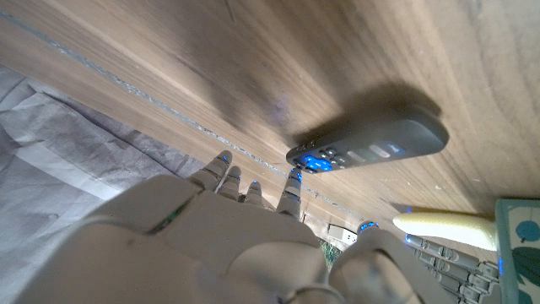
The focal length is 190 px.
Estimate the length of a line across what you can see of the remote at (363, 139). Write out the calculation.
Actual size ≈ 12.2 cm
Edge pixels: (287, 153), (442, 125)
Apparent size = √((442 − 287)² + (153 − 125)²) = 158 px
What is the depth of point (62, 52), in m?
0.20
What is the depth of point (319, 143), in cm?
15.4
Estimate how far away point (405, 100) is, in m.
0.11
